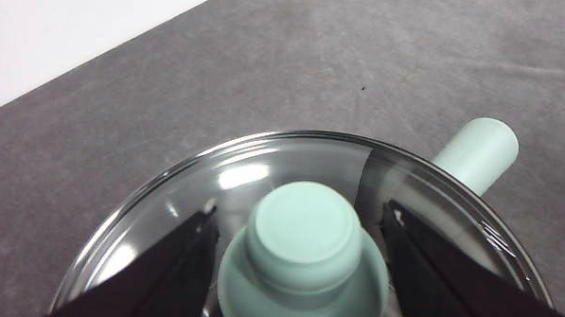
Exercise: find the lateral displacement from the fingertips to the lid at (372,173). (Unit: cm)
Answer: 3.0 right
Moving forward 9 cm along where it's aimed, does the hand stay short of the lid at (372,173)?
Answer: Nope
